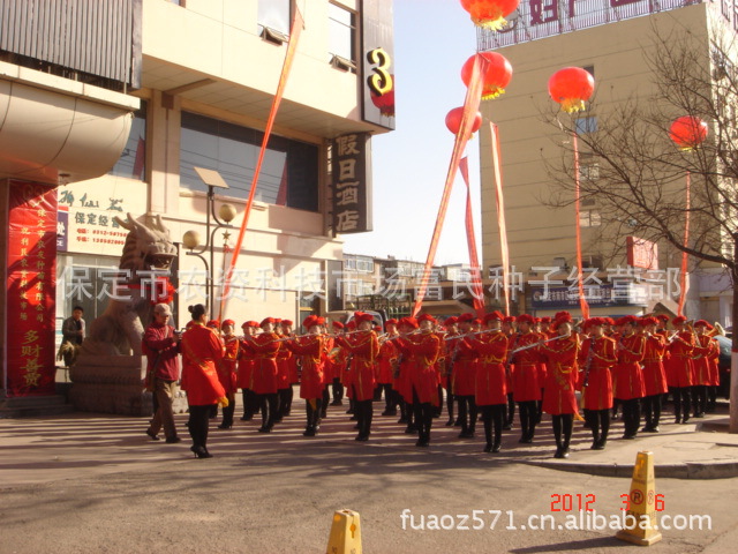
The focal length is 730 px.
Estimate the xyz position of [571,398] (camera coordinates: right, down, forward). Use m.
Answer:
(2.39, 1.43, 8.66)

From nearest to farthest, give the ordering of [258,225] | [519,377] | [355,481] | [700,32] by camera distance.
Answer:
1. [355,481]
2. [519,377]
3. [258,225]
4. [700,32]

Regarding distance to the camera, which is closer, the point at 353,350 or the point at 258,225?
the point at 353,350

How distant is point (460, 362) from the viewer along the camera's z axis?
10.9 metres

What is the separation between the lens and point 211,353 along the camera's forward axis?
8414 millimetres

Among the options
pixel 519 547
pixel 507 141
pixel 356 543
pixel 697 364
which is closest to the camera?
pixel 356 543

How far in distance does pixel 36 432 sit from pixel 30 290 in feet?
11.7

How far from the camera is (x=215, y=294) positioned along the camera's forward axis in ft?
68.0

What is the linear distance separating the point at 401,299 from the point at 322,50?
12098mm

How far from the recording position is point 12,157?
11.9 metres

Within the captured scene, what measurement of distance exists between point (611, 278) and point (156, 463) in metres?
23.9

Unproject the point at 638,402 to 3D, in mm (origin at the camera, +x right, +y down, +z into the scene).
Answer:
(3781, 1757, 10320)

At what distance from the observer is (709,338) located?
13359 millimetres

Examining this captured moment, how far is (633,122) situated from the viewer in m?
11.2

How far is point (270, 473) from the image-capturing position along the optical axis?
7438 millimetres

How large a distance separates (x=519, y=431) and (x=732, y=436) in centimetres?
303

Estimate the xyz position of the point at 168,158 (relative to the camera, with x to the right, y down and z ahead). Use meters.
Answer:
(-5.43, -3.21, 19.94)

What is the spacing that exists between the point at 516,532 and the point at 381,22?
21.9 meters

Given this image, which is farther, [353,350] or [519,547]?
[353,350]

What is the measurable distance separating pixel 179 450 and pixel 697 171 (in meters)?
7.93

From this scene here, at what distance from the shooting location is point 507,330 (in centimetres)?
1098

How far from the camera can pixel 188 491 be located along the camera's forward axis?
6543 mm

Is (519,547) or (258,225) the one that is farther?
(258,225)
